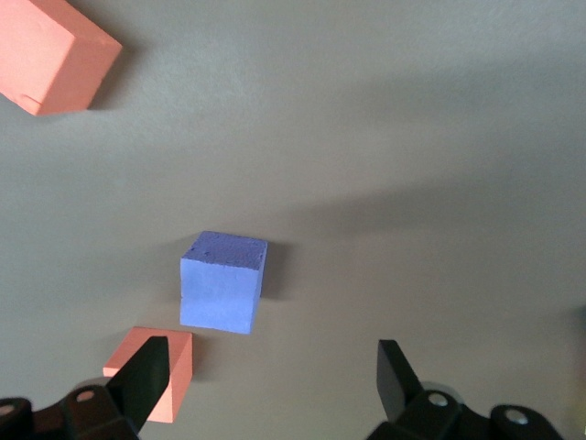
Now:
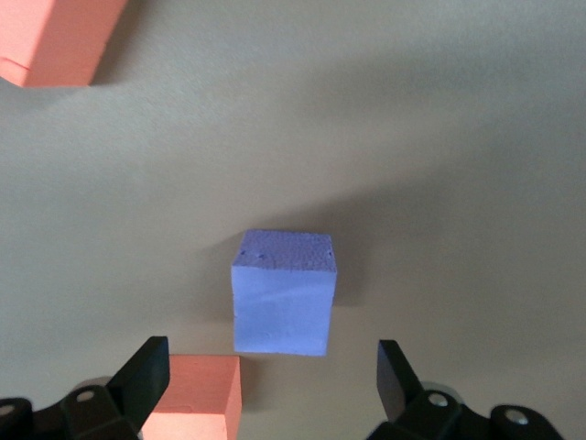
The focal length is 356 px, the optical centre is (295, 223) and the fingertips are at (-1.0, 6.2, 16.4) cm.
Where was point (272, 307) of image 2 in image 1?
[210, 293]
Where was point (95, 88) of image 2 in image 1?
[91, 112]
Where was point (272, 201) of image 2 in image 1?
[224, 210]
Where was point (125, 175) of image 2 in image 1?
[109, 180]
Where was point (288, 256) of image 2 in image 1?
[227, 254]
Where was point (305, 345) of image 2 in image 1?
[234, 324]
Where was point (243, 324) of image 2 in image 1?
[187, 305]
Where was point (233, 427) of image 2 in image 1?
[179, 389]
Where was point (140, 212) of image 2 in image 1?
[119, 209]
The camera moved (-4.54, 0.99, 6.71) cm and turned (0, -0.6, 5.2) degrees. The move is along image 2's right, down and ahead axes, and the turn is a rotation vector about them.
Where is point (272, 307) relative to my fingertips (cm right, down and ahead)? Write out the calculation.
Same point in image 1: (210, 293)
Lens distortion: small
Corrected for the turn = (210, 293) rotated by (0, 0.6, -5.2) degrees = (221, 300)
Disparity in x = 221 − 272 = -51 px
Pixels from centre = 221 − 295 = -74 px
Depth = (focal length × move right − pixels from centre × move ahead) / disparity = (356 × (-4.54) − (-74) × 6.71) / (-51) = (-1616.24 − (-496.54)) / (-51) = -1119.7 / (-51) = 22.0 cm
Right of the camera = (x − centre x) × depth / focal length = (272 − 295) × 22.0 / 356 = -1.4 cm
Down from the camera = (y − centre y) × depth / focal length = (307 − 223) × 22.0 / 356 = 5.2 cm
From the fingertips = (right, down, depth) − fingertips = (-1.4, 5.2, 22.0) − (-1.0, 6.2, 16.4) = (-0.4, -1.0, 5.6) cm
Between the fingers? no
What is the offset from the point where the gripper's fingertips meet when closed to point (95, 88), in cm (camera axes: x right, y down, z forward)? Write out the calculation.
Same point in image 1: (91, 112)
Lens distortion: small
Corrected for the turn = (91, 112) rotated by (0, 0.6, -5.2) degrees = (87, 131)
Disparity in y = 131 − 88 = 43 px
Pixels from centre = 131 − 223 = -92 px
Depth = (focal length × move down − pixels from centre × move ahead) / disparity = (356 × 0.99 − (-92) × 6.71) / 43 = (352.44 − (-617.32)) / 43 = 969.76 / 43 = 22.6 cm
Right of the camera ≈ -12.9 cm
Down from the camera ≈ -8.7 cm
From the fingertips = (right, down, depth) − fingertips = (-12.9, -8.7, 22.6) − (-1.0, 6.2, 16.4) = (-11.9, -14.9, 6.2) cm
Between the fingers? no
